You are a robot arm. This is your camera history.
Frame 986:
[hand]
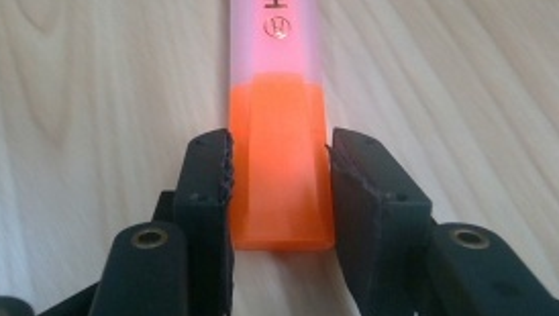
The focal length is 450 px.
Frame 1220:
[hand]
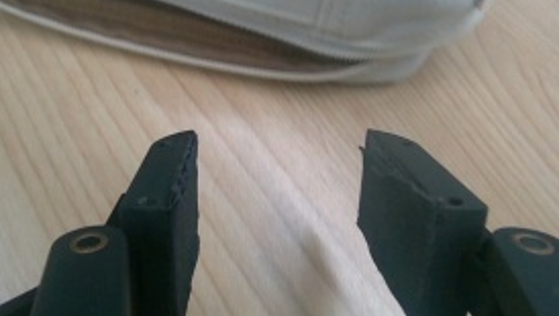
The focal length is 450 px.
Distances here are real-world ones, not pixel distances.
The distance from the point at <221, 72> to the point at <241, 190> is 4.7cm.
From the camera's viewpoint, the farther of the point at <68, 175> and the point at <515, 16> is the point at <515, 16>.
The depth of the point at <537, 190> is 15.5cm.
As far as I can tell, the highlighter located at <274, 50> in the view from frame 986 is 10.0cm from the camera.
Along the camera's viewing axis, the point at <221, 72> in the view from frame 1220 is 16.5cm out.
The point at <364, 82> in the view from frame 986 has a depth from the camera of 13.0cm.
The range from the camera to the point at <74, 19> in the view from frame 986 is 13.3cm.
